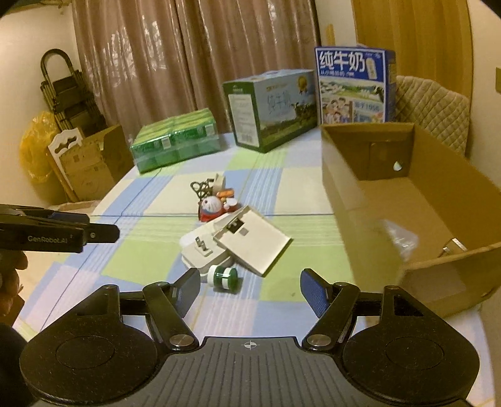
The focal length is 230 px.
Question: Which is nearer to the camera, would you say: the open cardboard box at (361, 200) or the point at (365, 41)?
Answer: the open cardboard box at (361, 200)

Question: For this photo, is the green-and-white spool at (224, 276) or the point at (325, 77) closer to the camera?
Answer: the green-and-white spool at (224, 276)

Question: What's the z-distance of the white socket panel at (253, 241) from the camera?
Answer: 348 millimetres

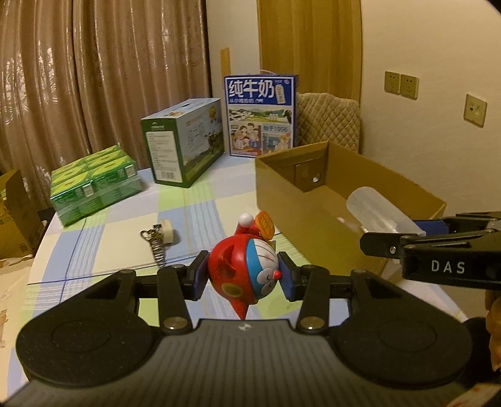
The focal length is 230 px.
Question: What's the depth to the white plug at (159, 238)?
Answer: 433 millimetres

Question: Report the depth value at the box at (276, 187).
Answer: 434 millimetres

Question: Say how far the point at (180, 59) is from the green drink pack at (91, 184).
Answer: 1169 millimetres

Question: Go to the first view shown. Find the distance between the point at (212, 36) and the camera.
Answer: 1172 millimetres

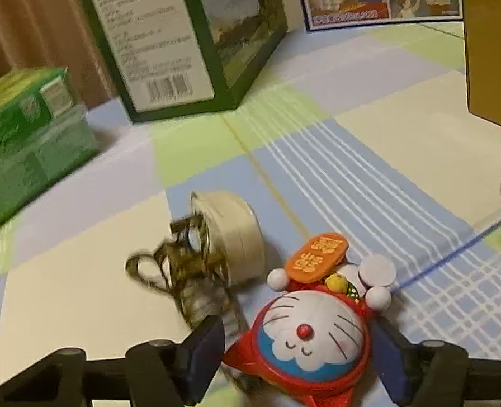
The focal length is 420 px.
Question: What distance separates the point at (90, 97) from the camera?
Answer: 1269 millimetres

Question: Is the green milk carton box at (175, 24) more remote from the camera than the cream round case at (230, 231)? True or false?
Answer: true

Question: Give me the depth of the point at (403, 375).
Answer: 98 millimetres

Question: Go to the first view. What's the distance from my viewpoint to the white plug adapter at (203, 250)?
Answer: 333 millimetres

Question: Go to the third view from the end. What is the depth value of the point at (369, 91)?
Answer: 498 millimetres

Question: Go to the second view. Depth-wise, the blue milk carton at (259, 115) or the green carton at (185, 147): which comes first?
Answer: the green carton

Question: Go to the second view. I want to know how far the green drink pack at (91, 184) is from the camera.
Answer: 518 millimetres

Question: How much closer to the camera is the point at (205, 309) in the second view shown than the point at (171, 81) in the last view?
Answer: 60 millimetres

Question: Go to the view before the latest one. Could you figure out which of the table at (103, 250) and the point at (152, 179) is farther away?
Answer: the point at (152, 179)

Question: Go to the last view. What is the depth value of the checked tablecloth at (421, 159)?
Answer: 262 millimetres

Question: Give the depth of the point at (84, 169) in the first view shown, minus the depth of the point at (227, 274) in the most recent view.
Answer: 919 millimetres

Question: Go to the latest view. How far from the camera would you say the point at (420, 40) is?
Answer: 440 millimetres

